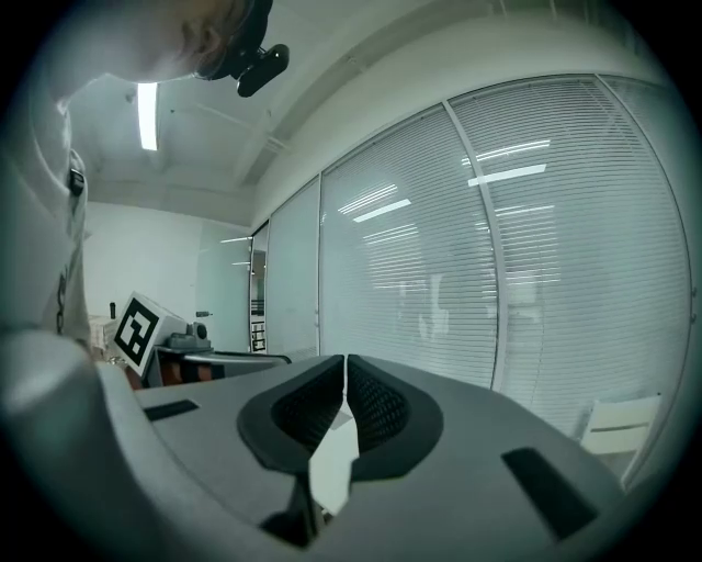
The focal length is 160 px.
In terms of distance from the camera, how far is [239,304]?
2.482 meters

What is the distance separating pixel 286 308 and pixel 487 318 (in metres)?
1.570

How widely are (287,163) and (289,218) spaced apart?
957 millimetres

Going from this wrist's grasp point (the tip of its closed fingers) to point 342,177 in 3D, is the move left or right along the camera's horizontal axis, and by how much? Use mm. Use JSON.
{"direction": "left", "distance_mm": 62}

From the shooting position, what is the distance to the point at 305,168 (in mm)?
1561

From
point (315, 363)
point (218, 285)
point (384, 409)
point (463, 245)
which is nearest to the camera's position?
point (384, 409)

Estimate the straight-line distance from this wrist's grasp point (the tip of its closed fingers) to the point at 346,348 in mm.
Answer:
1008

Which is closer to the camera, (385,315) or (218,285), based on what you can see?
(385,315)

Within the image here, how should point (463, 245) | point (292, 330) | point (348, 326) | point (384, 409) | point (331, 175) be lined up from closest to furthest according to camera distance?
point (384, 409) → point (463, 245) → point (348, 326) → point (331, 175) → point (292, 330)

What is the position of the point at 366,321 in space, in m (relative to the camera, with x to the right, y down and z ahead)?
(0.088, 0.250, 0.939)

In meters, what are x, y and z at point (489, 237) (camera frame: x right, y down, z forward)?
(0.565, -0.165, 0.553)

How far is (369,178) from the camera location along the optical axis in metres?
0.995

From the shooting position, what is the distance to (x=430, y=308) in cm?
71.3

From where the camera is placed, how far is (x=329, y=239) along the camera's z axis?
120.2 cm

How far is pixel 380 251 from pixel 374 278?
0.497 feet

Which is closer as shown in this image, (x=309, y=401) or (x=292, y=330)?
(x=309, y=401)

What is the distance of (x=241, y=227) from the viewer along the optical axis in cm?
262.5

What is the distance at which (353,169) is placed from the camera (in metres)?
1.096

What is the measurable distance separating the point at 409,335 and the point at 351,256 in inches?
22.98

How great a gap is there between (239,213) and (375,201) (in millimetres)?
2861

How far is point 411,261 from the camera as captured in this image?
788 millimetres

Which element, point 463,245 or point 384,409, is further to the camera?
point 463,245

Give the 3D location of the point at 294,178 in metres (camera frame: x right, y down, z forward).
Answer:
(-0.666, -1.160, 1.707)

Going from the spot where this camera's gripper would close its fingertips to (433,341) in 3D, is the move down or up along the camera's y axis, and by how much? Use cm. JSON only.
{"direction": "down", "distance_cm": 24.1}

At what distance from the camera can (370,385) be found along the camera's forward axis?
79mm

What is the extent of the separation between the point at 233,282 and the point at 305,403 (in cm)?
307.8

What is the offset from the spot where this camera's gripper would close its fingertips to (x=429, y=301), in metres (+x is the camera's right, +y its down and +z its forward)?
(0.365, 0.055, 0.612)
